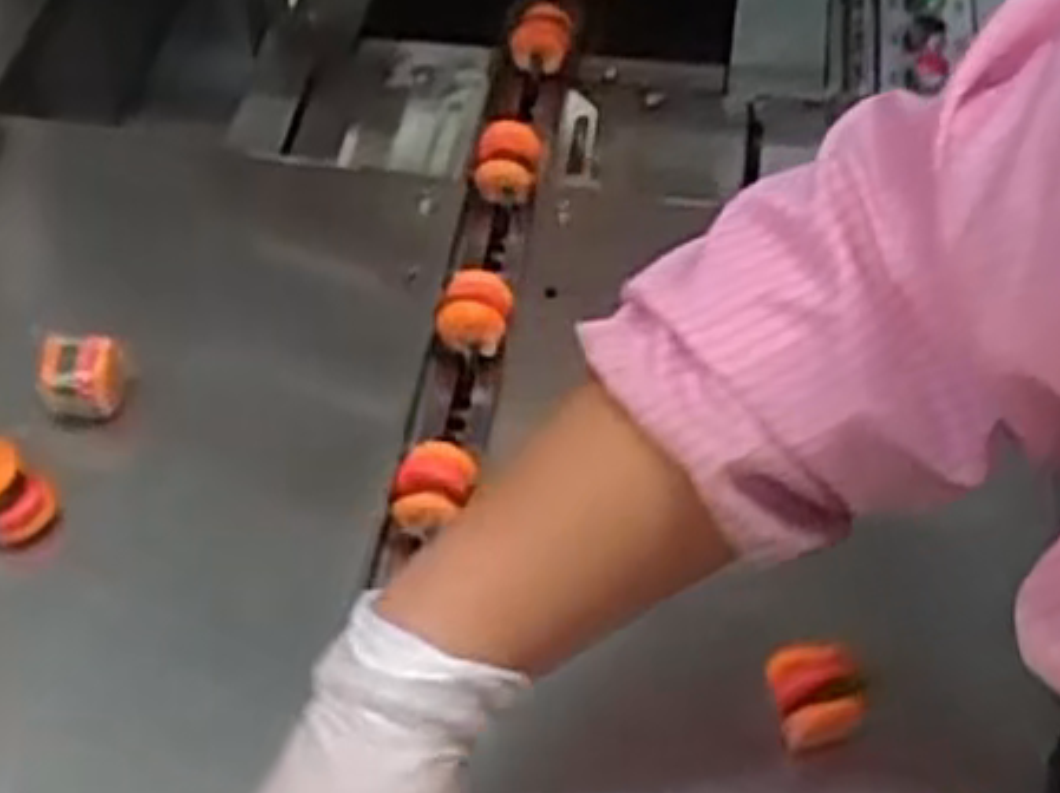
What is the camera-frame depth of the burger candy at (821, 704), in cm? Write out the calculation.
Edges: (811, 641), (811, 753)
Actual size parallel to the image plane ≈ 4.0 cm
Size in pixels = 753 - 641 = 112 px
Focal length ≈ 1640 px
Distance from the camera = focal length * actual size / size in pixels = 1640 * 4.0 / 112 = 58.6 cm
